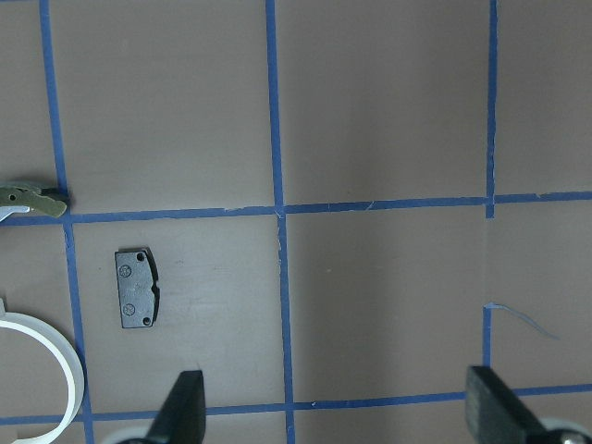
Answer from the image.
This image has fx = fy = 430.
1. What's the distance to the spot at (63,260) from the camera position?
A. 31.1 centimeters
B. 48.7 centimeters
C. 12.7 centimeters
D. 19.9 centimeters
B. 48.7 centimeters
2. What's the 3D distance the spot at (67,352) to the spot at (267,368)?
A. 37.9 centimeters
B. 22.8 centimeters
B. 22.8 centimeters
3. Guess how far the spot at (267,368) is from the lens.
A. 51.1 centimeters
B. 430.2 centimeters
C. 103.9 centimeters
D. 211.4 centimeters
A. 51.1 centimeters
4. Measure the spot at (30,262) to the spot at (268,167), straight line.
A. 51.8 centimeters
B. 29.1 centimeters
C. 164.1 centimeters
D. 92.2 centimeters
B. 29.1 centimeters
